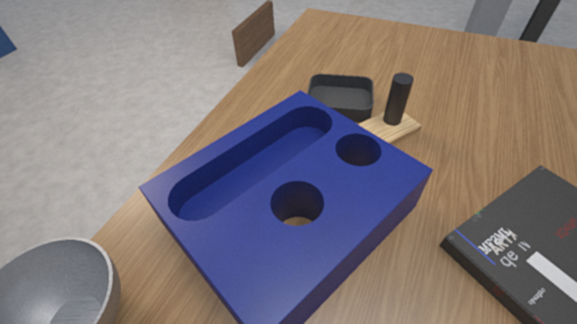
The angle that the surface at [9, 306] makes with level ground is 62°.
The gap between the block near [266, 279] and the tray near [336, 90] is 2.3 centimetres.
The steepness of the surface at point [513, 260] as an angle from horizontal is 0°.
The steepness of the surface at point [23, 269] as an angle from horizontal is 79°.
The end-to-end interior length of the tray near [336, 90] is 8.1 centimetres.
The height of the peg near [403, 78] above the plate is 5.9 centimetres.
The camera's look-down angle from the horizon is 48°.
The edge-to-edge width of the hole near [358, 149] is 4.2 centimetres.
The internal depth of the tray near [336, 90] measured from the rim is 1.9 centimetres.
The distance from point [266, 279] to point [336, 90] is 30.3 centimetres.
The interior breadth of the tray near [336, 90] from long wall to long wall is 6.8 centimetres.
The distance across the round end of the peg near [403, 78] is 2.2 centimetres.
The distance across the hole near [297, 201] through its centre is 4.3 centimetres.
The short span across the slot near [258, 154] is 5.0 centimetres.
